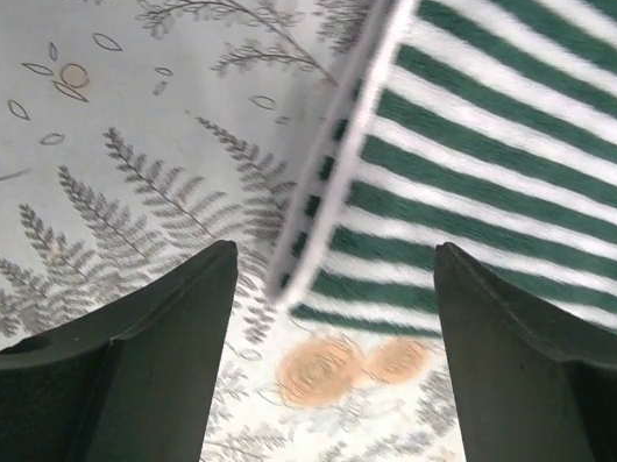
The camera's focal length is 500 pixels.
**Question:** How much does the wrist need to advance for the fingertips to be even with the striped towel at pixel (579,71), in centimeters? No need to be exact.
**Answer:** 7 centimeters

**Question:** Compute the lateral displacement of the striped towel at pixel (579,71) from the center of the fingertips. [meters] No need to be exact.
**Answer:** 0.09 meters to the right

